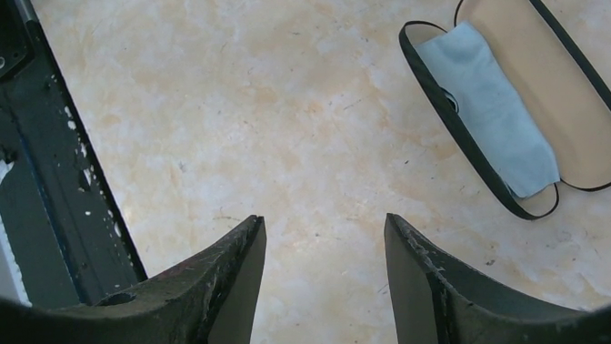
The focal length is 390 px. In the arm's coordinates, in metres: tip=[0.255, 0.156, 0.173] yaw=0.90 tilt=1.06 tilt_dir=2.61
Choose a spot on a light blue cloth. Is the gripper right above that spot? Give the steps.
Light blue cloth: at (455, 54)
Spot straight below the gripper: (378, 233)
Error right in the image ≈ 0.062 m
Error up in the image ≈ 0.131 m
Image right, in the arm's axes = (cos(yaw), sin(yaw)) = (cos(0.90), sin(0.90)) = (0.622, 0.783)
Image up, in the arm's axes = (-sin(yaw), cos(yaw)) = (-0.783, 0.622)
Move = error right × image right + error up × image up = 0.062 × (0.622, 0.783) + 0.131 × (-0.783, 0.622) = (-0.064, 0.130) m
Target = tip + move = (0.255, 0.156) + (-0.064, 0.130) = (0.191, 0.286) m
Distance to move = √((-0.064)² + 0.130²) = 0.145 m
Lined up (within 0.02 m)? 0.145 ≥ 0.02, so no
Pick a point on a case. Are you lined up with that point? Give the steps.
Case: at (574, 107)
Spot straight below the gripper: (378, 233)
Error right in the image ≈ 0.143 m
Error up in the image ≈ 0.089 m
Image right, in the arm's axes = (cos(yaw), sin(yaw)) = (cos(0.90), sin(0.90)) = (0.622, 0.783)
Image up, in the arm's axes = (-sin(yaw), cos(yaw)) = (-0.783, 0.622)
Move = error right × image right + error up × image up = 0.143 × (0.622, 0.783) + 0.089 × (-0.783, 0.622) = (0.019, 0.167) m
Target = tip + move = (0.255, 0.156) + (0.019, 0.167) = (0.274, 0.323) m
Distance to move = √(0.019² + 0.167²) = 0.168 m
Lined up (within 0.02 m)? 0.168 ≥ 0.02, so no
